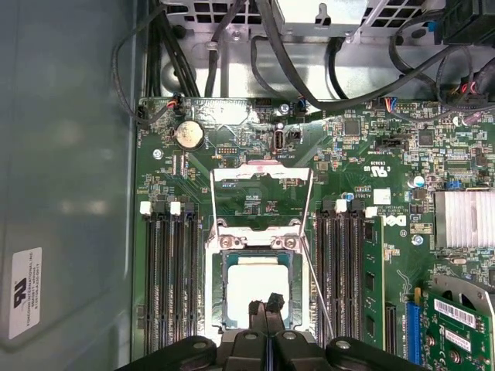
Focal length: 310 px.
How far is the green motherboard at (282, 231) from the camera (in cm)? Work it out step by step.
Physical span: about 22.7 cm
Edges: (135, 229), (436, 235)
Span in the image = sqrt((436 - 135)^2 + (235 - 229)^2) = 301 px
Depth = focal length * physical span / span in the image = 310 * 22.7 / 301 = 23.4 cm
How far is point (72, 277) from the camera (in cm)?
14.5
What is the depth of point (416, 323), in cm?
21.8
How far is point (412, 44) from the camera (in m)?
0.258
